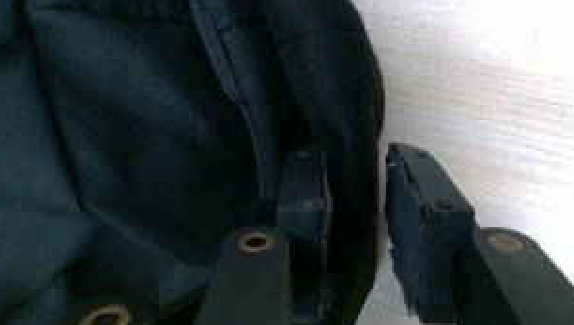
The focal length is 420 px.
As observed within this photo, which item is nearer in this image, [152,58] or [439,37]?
[152,58]

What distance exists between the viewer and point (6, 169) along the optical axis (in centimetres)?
9.0

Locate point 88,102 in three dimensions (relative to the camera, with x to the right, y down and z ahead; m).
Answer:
(-0.044, -0.014, 0.096)

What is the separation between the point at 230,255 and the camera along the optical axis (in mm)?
67

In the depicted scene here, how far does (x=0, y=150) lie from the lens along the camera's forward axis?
0.090 meters

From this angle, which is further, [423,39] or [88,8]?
[423,39]

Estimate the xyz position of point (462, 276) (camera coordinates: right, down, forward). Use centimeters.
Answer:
(3.1, 2.0, 7.1)

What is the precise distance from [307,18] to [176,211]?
0.168 feet

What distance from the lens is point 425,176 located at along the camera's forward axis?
0.273ft

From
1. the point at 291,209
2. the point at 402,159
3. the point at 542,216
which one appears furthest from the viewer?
the point at 542,216

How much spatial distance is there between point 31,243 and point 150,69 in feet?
0.213

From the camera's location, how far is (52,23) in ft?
0.308

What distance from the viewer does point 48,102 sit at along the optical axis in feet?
0.305

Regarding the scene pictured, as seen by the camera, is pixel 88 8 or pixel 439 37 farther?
pixel 439 37

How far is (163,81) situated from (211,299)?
0.060m

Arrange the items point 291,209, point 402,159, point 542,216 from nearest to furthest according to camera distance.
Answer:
point 291,209 < point 402,159 < point 542,216

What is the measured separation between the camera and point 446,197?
7.5cm

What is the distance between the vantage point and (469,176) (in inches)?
5.10

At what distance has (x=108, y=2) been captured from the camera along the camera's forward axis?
9.8 centimetres

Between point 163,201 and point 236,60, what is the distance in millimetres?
40

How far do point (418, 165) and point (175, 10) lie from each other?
0.235 ft

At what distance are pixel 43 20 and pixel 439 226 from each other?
0.093 meters

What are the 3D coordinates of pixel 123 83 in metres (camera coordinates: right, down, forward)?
(-0.037, -0.018, 0.098)
